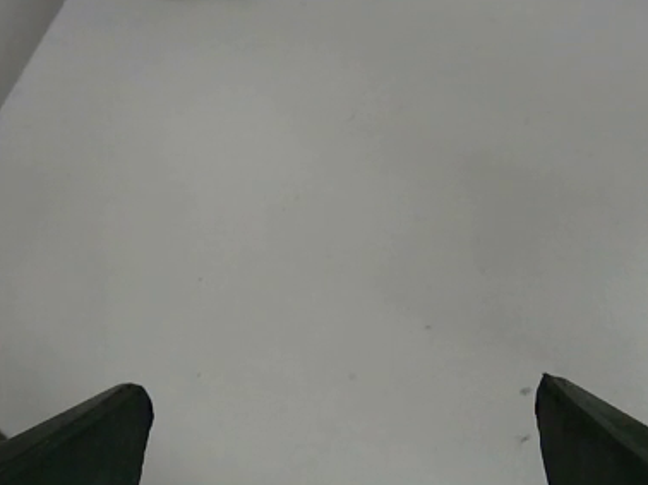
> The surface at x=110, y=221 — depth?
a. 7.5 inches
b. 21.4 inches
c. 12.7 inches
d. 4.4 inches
b
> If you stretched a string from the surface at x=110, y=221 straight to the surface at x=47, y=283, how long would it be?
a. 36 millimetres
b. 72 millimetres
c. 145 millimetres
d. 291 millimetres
b
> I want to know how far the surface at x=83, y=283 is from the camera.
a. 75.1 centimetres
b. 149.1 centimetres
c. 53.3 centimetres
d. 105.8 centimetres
c
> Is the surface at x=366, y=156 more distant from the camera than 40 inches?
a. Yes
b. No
b
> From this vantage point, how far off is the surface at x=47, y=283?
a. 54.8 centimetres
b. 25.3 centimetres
a
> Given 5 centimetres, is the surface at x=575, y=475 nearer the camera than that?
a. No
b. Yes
a
